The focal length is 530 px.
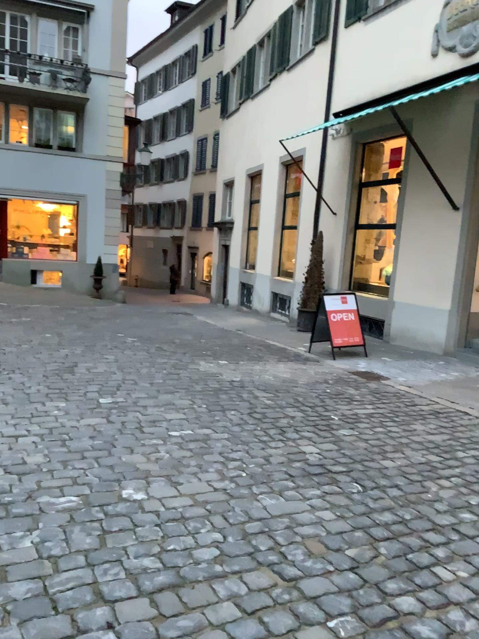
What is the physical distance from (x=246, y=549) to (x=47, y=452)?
1492 millimetres

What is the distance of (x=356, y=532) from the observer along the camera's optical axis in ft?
8.52

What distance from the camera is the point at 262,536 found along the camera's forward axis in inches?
97.5

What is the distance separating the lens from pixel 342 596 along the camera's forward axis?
6.84 feet

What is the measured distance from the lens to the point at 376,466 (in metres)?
3.51

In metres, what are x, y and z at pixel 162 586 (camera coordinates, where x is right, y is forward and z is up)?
(-0.29, 2.03, -1.05)

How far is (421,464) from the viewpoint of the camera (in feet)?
11.9

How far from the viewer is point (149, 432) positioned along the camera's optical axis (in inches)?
149

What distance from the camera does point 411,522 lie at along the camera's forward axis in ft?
9.05

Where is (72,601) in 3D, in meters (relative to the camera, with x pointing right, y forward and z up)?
(-0.60, 1.89, -1.04)

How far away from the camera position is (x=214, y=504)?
9.07 feet

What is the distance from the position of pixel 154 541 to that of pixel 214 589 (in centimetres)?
41

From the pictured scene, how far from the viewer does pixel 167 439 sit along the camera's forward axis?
3.68m

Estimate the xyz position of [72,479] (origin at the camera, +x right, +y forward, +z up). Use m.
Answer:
(-0.90, 2.87, -0.91)

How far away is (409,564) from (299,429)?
6.10ft
